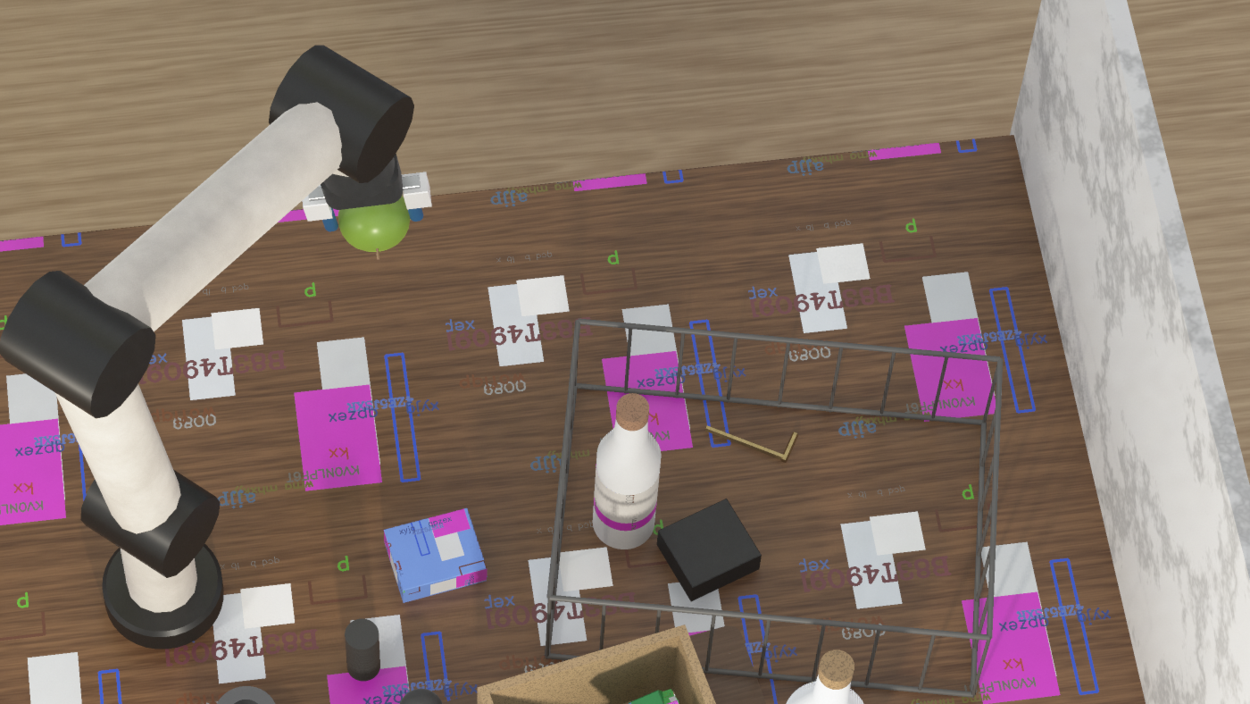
**Question:** What's the distance to the bottle at (x=627, y=477) from the camera position? (Unit: m) Reply in plain English.
**Answer:** Close to 3.46 meters.

**Question:** Any idea how far the hex key at (x=757, y=447) is from the box at (x=435, y=555)? (Unit: m) Reply in plain English.
**Answer:** Approximately 0.34 meters.

**Question:** Find the distance between the box at (x=435, y=555) and the camera. (Unit: m) Reply in plain English.
**Answer:** Approximately 3.54 meters.

**Question:** Give me the range from the camera to the hex key at (x=757, y=447). (Unit: m) Reply in plain English.
**Answer:** The camera is 3.64 meters from the hex key at (x=757, y=447).

**Question:** How far is point (x=1164, y=677) from where the picture was taken? (Unit: m) Reply in plain English.
**Answer:** Estimated at 3.44 meters.

**Question:** Distance of point (x=655, y=469) from the lens? (Unit: m) Reply in plain English.
**Answer:** I'd estimate 3.47 meters.

